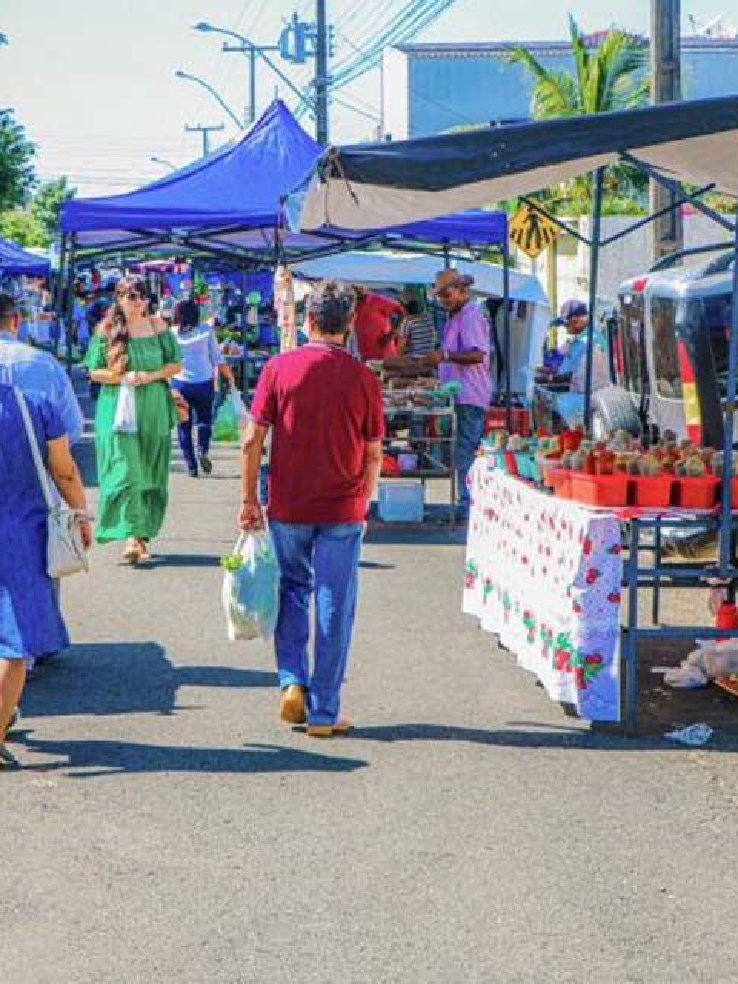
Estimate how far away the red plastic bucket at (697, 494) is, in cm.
746.1
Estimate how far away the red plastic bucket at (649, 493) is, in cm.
741.4
